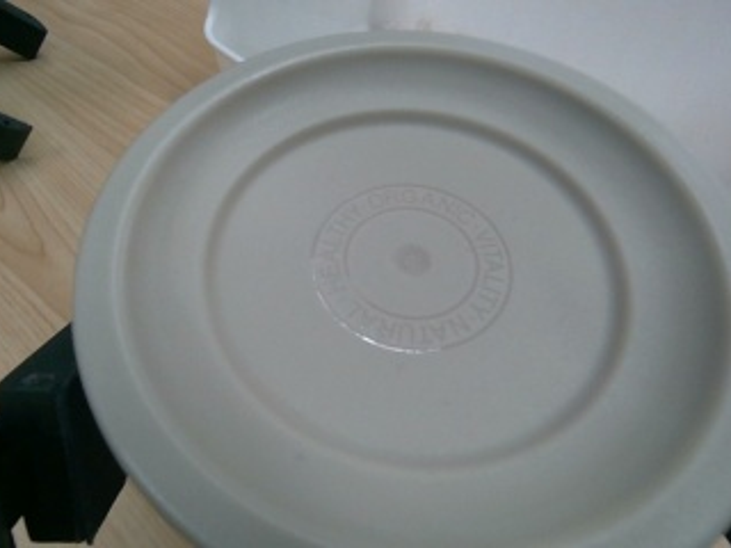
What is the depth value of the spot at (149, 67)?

Around 29.1 centimeters.

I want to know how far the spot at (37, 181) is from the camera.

Roughly 23.3 centimeters.

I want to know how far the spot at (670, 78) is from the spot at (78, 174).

My estimate is 28.0 centimeters.

